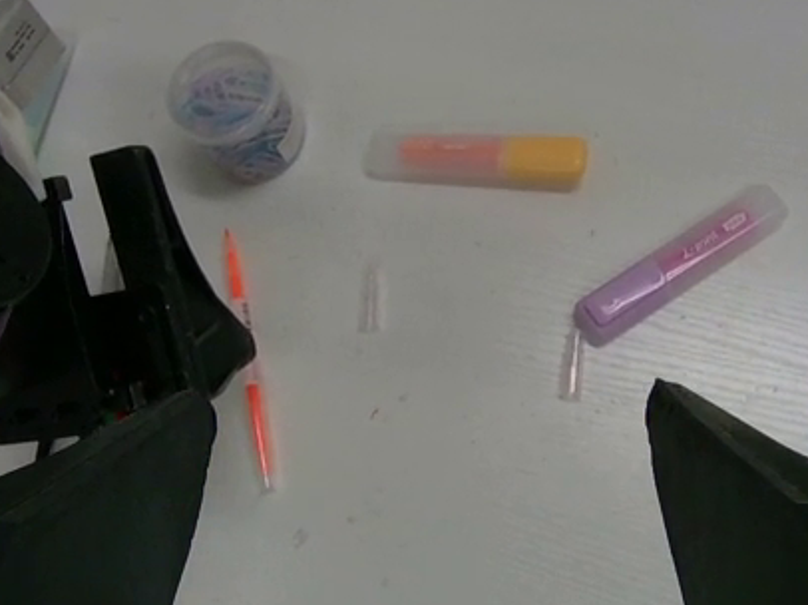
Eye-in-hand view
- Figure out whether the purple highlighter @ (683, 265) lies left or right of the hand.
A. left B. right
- B.
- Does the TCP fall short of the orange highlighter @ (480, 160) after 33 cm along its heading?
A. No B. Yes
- A.
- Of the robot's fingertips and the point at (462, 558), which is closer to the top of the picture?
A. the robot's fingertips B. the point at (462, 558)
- A.
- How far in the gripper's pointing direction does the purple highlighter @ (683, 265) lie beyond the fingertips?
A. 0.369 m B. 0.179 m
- B.
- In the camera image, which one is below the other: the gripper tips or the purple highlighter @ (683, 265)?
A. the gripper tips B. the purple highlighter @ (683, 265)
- A.
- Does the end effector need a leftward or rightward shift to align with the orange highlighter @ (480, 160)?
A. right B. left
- A.
